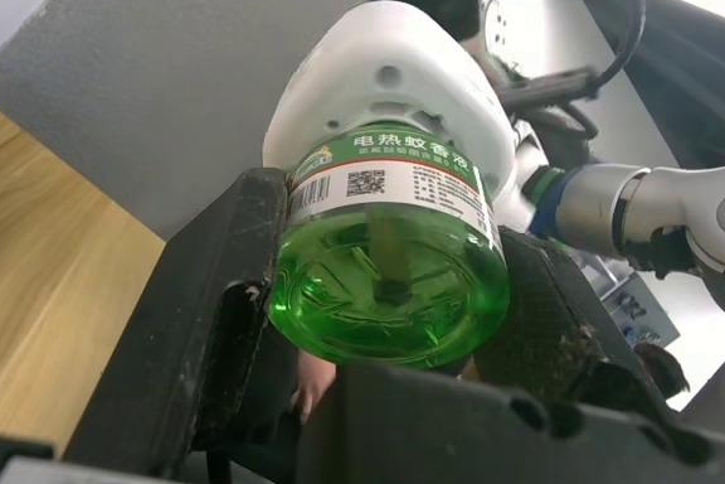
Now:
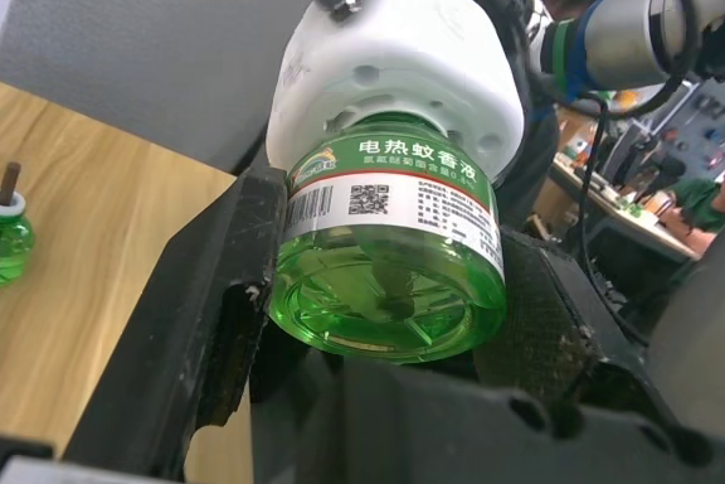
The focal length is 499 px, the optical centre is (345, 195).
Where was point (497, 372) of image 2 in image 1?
on the gripper
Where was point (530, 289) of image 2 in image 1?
on the gripper
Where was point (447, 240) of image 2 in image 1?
moved
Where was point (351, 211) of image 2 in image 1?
moved
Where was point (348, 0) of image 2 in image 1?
moved
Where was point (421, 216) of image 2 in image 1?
moved
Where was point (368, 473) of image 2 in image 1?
on the gripper
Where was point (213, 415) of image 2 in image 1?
on the gripper
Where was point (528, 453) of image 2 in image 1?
on the gripper
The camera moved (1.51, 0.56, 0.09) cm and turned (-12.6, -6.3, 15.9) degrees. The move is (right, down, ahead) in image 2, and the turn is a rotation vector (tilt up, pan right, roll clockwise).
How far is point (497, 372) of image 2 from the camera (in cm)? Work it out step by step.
Match in image 1: it moves with the camera, so can't triangulate
Depth by eye ≈ 8.2 cm
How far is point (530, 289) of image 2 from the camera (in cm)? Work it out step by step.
Match in image 1: it moves with the camera, so can't triangulate
Depth by eye ≈ 7.8 cm
